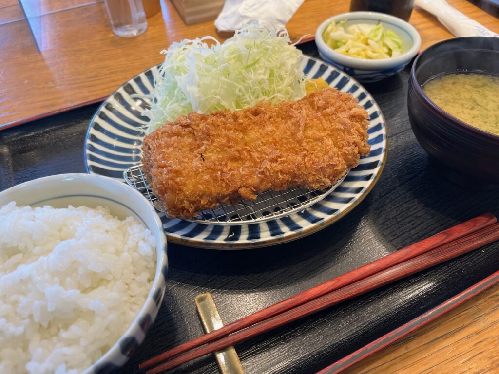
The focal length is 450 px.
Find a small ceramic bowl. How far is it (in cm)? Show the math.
Pixel: (370, 65)
Edges: (317, 48), (420, 46)
Apparent size = sqrt((420 - 317)^2 + (48 - 46)^2) = 103 px
Actual size ≈ 9.3 cm
Depth = focal length * actual size / apparent size = 450 * 9.3 / 103 = 40.6 cm
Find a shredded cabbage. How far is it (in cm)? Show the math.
Pixel: (226, 74)
Edges: (151, 92), (300, 56)
Apparent size = sqrt((300 - 151)^2 + (92 - 56)^2) = 153 px
Actual size ≈ 12.5 cm
Depth = focal length * actual size / apparent size = 450 * 12.5 / 153 = 36.8 cm
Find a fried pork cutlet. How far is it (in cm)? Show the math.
Pixel: (254, 150)
Edges: (146, 174), (366, 126)
Apparent size = sqrt((366 - 146)^2 + (174 - 126)^2) = 225 px
Actual size ≈ 15.3 cm
Depth = focal length * actual size / apparent size = 450 * 15.3 / 225 = 30.6 cm
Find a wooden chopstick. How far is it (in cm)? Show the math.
Pixel: (333, 285)
Edges: (139, 365), (495, 218)
Apparent size = sqrt((495 - 139)^2 + (365 - 218)^2) = 385 px
Actual size ≈ 23.0 cm
Depth = focal length * actual size / apparent size = 450 * 23.0 / 385 = 26.9 cm
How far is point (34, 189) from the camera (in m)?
0.249
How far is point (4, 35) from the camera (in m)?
0.474
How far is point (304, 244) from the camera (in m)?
0.293
